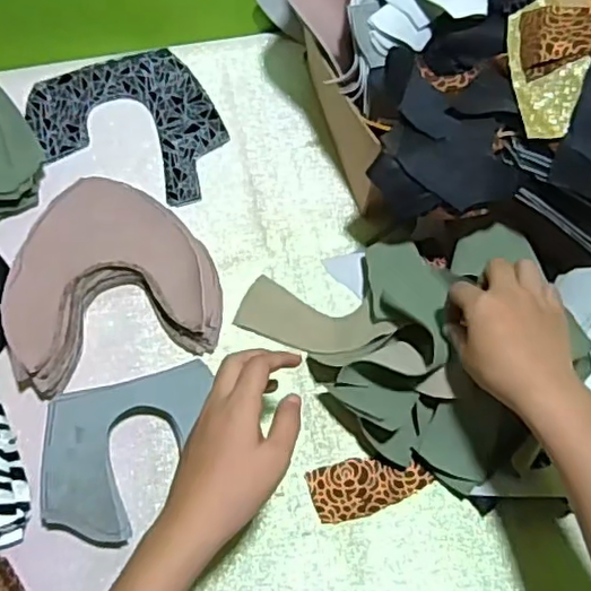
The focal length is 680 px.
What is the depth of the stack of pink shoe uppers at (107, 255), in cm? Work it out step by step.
Edges: (2, 294), (222, 293)
True size ≈ 19.4 cm
Apparent size = √((222 − 2)² + (294 − 293)²) = 220 px
Distance = focal length × true size / apparent size = 680 × 19.4 / 220 = 60.0 cm
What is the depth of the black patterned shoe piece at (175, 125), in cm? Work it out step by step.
Edges: (30, 127), (226, 128)
True size ≈ 19.7 cm
Apparent size = √((226 − 30)² + (128 − 127)²) = 196 px
Distance = focal length × true size / apparent size = 680 × 19.7 / 196 = 68.3 cm
